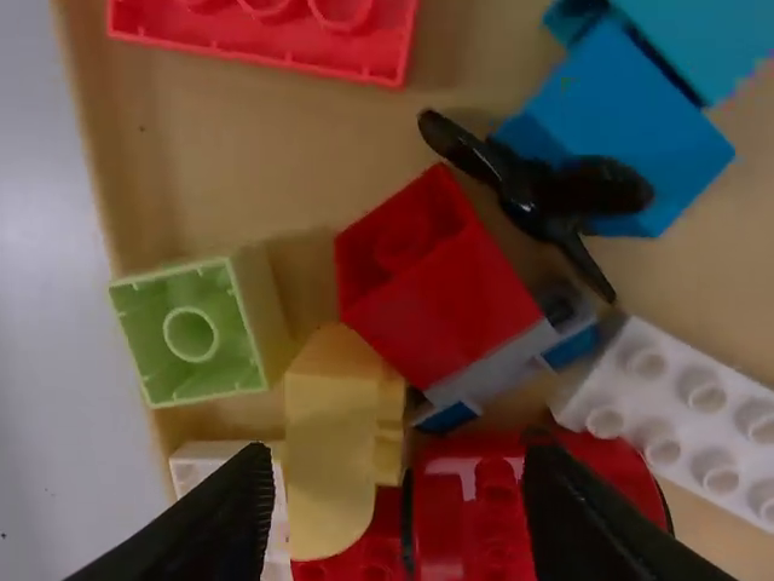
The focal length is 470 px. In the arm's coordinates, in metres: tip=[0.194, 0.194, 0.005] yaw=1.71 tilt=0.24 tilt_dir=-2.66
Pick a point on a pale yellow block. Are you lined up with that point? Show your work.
Pale yellow block: pixel (333, 447)
Going straight down, the gripper lands at: (403, 439)
Offset right in the image ≈ -0.015 m
Offset up in the image ≈ -0.002 m
Image right, in the arm's axes = (cos(yaw), sin(yaw)) = (cos(1.71), sin(1.71)) = (-0.139, 0.990)
Image up, in the arm's axes = (-sin(yaw), cos(yaw)) = (-0.990, -0.139)
Move = offset right × image right + offset up × image up = -0.015 × (-0.139, 0.990) + (-0.002) × (-0.990, -0.139) = (0.004, -0.015) m
Target = tip + move = (0.194, 0.194) + (0.004, -0.015) = (0.198, 0.179) m
Length of the move = √(0.004² + (-0.015)²) = 0.016 m
Lined up (within 0.02 m)? 0.016 < 0.02, so yes
